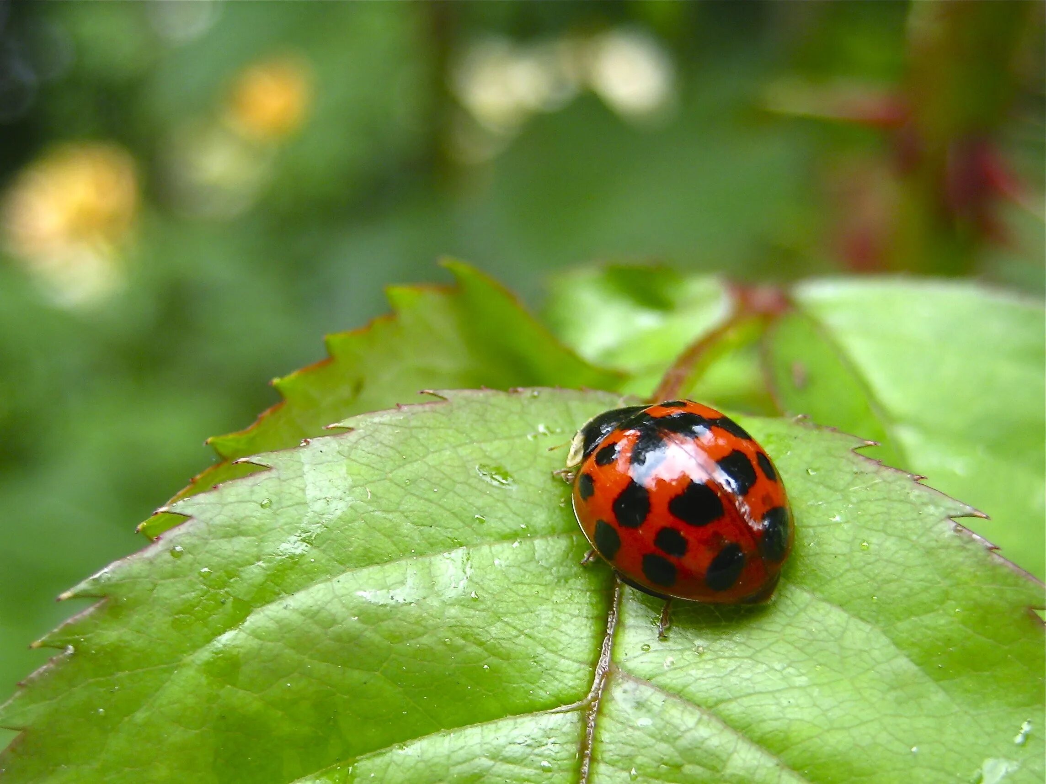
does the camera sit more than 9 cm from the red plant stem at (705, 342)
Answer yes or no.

No

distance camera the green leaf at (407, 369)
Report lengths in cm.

The depth is 3.9 cm.

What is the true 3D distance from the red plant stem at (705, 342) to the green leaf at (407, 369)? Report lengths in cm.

Just about 0.9 cm.

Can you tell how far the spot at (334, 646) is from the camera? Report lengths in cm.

3.2 cm from the camera.

